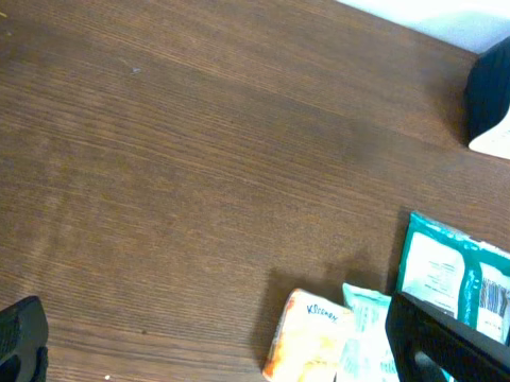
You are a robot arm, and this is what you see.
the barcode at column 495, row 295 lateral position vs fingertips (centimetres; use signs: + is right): 28
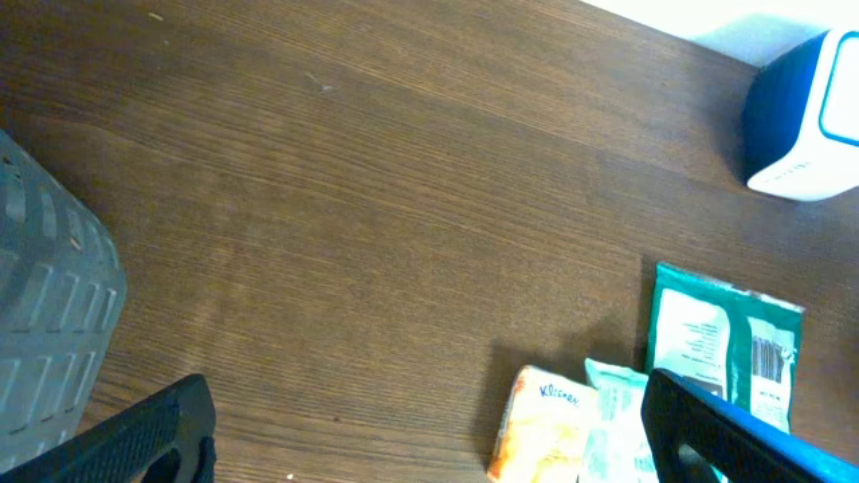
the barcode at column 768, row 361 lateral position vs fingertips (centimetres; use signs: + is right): 27
